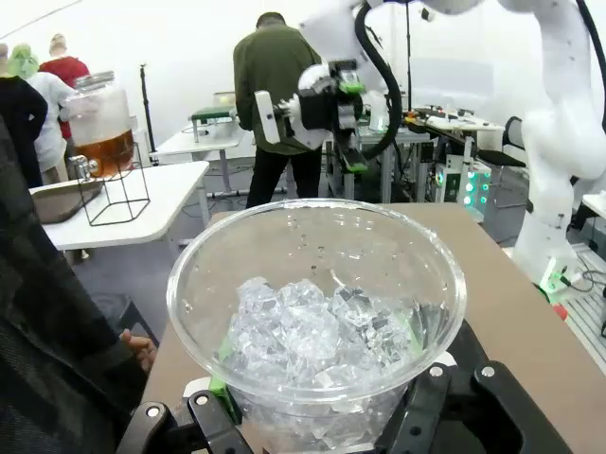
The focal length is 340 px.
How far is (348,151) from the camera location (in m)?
0.43

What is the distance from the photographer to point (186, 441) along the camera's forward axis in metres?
0.10

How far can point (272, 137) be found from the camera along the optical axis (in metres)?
0.49

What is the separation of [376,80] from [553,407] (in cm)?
55.8

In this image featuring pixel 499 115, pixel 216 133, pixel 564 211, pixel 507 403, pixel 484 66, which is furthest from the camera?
pixel 499 115

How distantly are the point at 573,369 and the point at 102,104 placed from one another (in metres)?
1.02

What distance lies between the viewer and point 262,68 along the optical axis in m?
1.48

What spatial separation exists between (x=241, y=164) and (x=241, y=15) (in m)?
1.60

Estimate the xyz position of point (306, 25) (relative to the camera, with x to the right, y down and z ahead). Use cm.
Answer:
(0.4, -34.3, 49.6)

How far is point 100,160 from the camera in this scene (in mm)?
707

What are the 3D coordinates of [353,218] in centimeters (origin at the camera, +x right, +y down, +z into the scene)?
(2.3, -0.7, 16.0)

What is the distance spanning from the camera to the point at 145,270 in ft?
7.05

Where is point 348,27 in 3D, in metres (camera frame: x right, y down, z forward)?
(0.074, -0.334, 0.489)

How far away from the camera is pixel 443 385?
0.09m

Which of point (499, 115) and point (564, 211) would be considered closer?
point (564, 211)

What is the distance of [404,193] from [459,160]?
50.3 centimetres

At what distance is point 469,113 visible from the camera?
8.017 ft

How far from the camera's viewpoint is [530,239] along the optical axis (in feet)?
2.13

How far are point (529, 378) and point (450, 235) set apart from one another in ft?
1.18

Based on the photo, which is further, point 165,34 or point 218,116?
point 165,34

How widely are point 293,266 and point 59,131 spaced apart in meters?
2.66

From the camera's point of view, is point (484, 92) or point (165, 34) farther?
point (165, 34)

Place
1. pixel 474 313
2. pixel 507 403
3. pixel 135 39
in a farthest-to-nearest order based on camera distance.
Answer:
pixel 135 39 > pixel 474 313 > pixel 507 403
